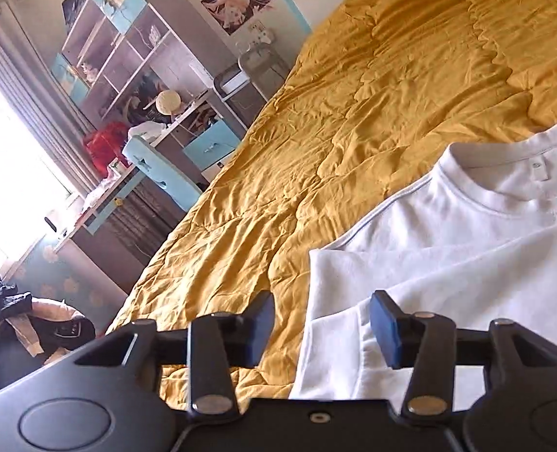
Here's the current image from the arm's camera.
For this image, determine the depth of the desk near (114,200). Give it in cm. 198.3 cm from the camera.
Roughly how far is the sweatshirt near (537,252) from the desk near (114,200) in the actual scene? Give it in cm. Straight line: 212.3 cm.
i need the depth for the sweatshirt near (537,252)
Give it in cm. It's roughly 21.1 cm from the lens.
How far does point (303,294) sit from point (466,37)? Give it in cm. Approximately 73.6 cm.
